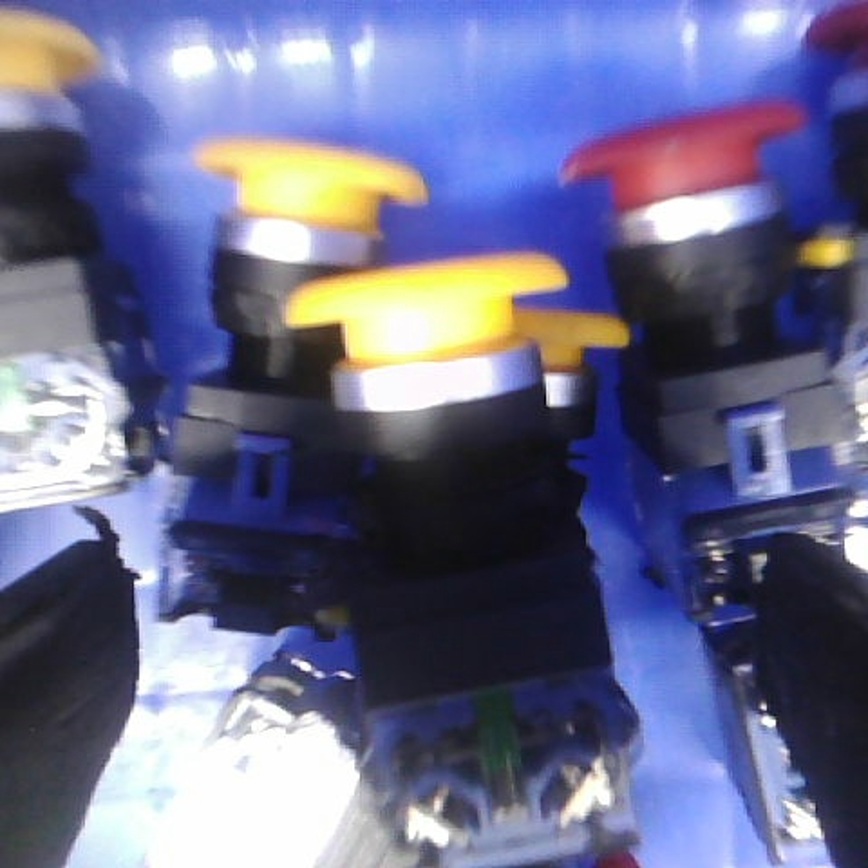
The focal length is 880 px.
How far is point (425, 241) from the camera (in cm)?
16.8
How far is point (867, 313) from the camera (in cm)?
14.2
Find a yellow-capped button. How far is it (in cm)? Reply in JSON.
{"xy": [319, 185], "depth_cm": 13.4}
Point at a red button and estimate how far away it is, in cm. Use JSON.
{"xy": [700, 152], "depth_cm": 13.5}
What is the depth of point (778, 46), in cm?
16.5
